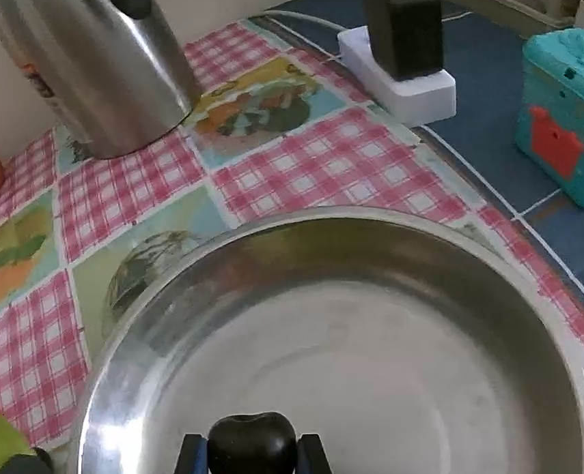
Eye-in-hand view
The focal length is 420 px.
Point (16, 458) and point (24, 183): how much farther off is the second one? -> around 280 mm
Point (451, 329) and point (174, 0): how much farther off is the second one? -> around 226 mm
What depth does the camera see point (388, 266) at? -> around 202 mm
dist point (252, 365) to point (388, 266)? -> around 84 mm
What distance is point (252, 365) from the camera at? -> around 200 mm
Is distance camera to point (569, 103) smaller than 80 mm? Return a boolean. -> false
